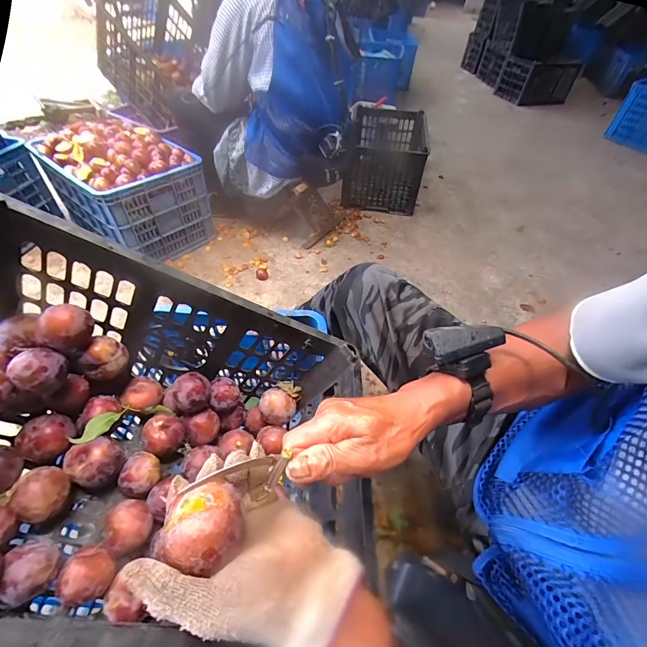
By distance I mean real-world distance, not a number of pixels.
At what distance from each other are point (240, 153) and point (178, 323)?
0.89 meters

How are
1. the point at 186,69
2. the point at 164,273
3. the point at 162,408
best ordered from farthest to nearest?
the point at 186,69 > the point at 162,408 > the point at 164,273

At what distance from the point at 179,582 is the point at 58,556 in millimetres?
253

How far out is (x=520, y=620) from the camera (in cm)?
31.5

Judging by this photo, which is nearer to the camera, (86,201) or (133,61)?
(86,201)

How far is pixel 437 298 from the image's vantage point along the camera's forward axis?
4.048 feet

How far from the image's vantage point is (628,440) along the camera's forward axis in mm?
234

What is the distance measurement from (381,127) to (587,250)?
47.82 inches

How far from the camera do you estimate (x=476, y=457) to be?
454 millimetres

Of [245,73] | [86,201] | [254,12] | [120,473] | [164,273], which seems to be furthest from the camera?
[86,201]

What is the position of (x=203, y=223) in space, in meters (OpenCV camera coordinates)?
(-0.472, -0.395, 1.294)

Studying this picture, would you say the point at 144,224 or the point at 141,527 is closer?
the point at 141,527

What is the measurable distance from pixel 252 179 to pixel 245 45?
0.39 metres

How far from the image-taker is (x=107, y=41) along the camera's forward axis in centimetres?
128.2

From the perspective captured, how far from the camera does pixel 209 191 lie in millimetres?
1447

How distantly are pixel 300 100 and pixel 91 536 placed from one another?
3.605ft

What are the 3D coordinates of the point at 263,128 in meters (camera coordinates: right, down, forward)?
(-0.193, -0.626, 1.053)

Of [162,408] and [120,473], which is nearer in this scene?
[120,473]

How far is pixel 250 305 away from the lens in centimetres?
44.6

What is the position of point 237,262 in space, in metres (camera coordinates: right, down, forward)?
(-0.336, -0.238, 1.290)

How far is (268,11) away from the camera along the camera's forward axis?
2.673 ft

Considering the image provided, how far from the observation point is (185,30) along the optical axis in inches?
54.95

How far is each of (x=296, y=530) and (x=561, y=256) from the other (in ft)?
5.30
